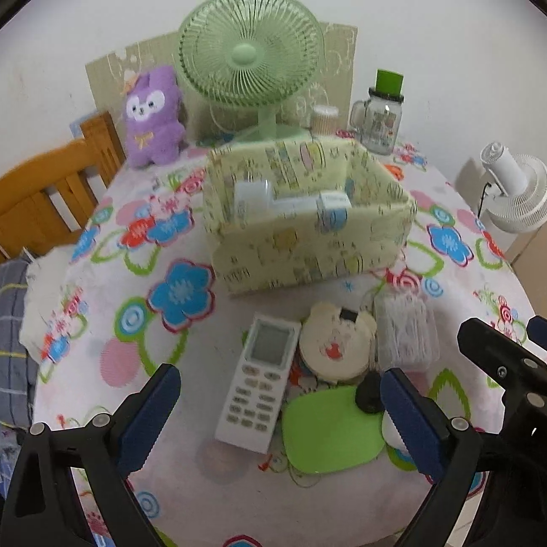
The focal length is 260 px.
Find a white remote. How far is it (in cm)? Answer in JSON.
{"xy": [249, 415], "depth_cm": 19.0}
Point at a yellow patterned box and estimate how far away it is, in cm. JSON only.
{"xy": [322, 244], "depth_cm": 22.2}
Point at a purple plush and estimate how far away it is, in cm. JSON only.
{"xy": [155, 131], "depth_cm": 39.0}
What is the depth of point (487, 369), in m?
0.082
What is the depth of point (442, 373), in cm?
22.0
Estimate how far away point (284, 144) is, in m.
0.281
